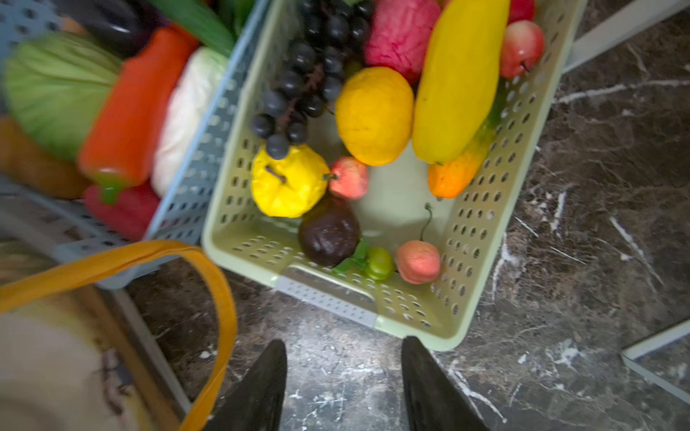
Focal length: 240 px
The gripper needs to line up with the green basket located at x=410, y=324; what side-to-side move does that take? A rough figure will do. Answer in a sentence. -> With respect to the gripper tips, the lateral displacement of the green basket located at x=410, y=324 is 2 inches right.
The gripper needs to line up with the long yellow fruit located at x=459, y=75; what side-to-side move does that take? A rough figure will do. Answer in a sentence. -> With respect to the gripper tips, the lateral displacement of the long yellow fruit located at x=459, y=75 is 3 inches right.
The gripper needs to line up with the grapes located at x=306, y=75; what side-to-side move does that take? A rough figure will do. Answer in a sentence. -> With respect to the gripper tips, the lateral displacement of the grapes located at x=306, y=75 is 1 inch left.
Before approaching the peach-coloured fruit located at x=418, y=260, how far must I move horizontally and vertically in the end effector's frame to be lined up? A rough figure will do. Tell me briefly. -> Move 3 inches right and 2 inches down.
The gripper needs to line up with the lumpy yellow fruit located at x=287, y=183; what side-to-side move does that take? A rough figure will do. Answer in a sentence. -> With respect to the gripper tips, the lateral displacement of the lumpy yellow fruit located at x=287, y=183 is 2 inches left.
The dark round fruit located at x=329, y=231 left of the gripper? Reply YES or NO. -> YES
